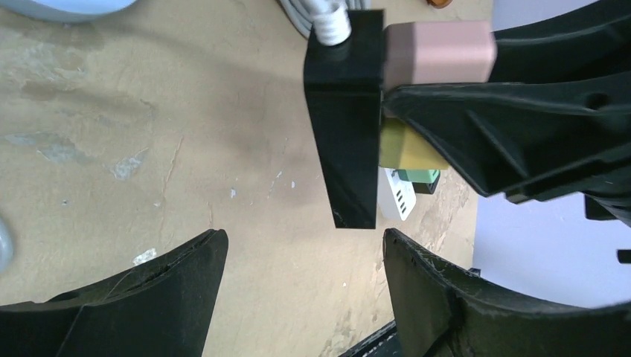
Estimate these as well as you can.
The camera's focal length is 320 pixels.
point [268, 300] z distance from camera	32.2 cm
lens-to-point [466, 324] distance	6.5 cm
nearer the camera, point [566, 88] or point [583, 74]	point [566, 88]
point [118, 68] depth estimate	20.9 cm
point [17, 163] depth	17.8 cm
depth reading for point [617, 162]	14.0 cm
